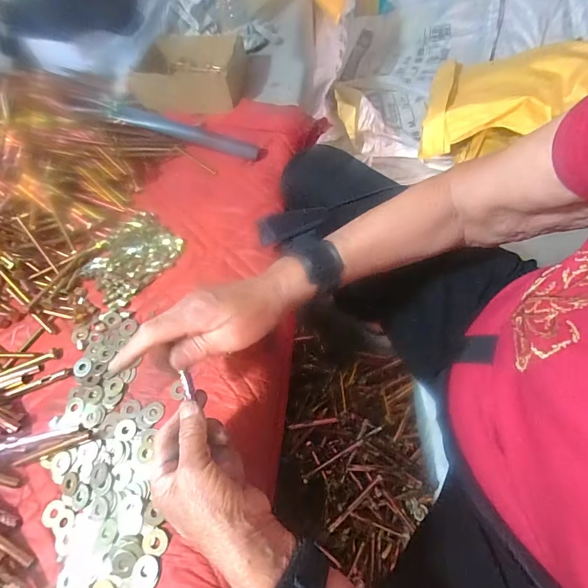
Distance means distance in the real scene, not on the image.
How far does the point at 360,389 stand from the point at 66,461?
502 mm

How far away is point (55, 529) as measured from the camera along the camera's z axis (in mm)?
345

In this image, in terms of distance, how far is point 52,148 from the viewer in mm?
542

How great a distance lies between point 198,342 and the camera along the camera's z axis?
309mm

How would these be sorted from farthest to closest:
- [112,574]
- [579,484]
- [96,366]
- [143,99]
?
[143,99], [96,366], [112,574], [579,484]

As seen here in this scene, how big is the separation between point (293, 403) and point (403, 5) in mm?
1587

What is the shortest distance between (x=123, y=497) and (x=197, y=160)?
48.0cm

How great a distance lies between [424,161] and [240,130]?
74.4 cm

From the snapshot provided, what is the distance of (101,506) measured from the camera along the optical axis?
1.126ft

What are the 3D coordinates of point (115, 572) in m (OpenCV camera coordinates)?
(-0.153, 0.238, 0.318)

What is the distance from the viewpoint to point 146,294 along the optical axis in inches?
18.53

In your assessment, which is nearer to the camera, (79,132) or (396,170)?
(79,132)

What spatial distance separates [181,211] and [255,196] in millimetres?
111

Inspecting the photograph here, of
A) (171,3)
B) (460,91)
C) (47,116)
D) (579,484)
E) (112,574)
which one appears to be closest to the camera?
(579,484)

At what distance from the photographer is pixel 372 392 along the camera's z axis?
0.721m

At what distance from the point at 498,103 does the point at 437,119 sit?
0.144 meters

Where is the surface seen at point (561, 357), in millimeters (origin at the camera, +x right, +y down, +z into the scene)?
(172, 41, 251)

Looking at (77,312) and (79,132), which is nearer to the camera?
(77,312)

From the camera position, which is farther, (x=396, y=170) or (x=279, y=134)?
(x=396, y=170)

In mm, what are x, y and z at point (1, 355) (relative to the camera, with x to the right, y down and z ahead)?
(-357, 75, 439)

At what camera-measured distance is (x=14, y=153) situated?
20.96 inches

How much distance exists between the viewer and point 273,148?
58.7 centimetres

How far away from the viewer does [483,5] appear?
1171 mm
